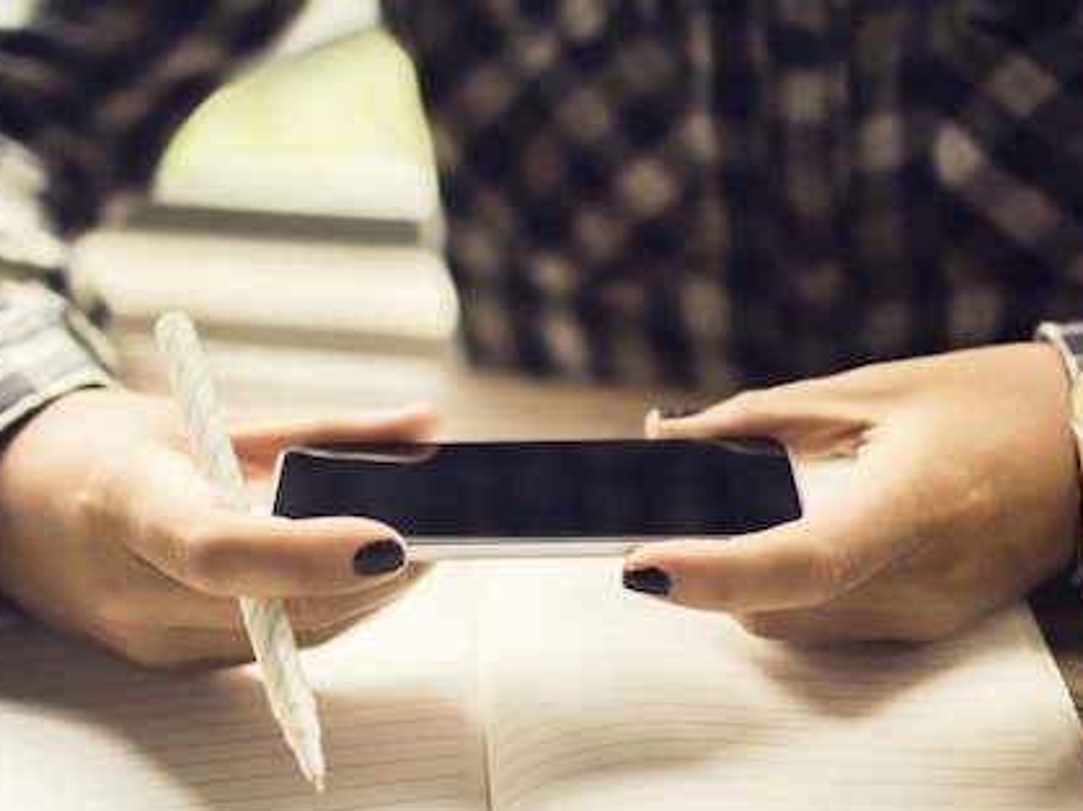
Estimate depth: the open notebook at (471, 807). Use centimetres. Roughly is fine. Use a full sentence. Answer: In this image, the depth of the open notebook at (471, 807) is roughly 61 centimetres.
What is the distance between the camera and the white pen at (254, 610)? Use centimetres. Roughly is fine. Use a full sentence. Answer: From the viewpoint of this photo, the white pen at (254, 610) is 62 centimetres away.
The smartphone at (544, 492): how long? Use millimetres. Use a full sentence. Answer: The length of the smartphone at (544, 492) is about 135 millimetres.
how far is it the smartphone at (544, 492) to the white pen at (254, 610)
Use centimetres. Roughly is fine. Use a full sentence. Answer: The distance separating the smartphone at (544, 492) and the white pen at (254, 610) is roughly 8 centimetres.
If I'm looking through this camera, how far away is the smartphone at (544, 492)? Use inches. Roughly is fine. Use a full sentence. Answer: The smartphone at (544, 492) is at a depth of 25 inches.
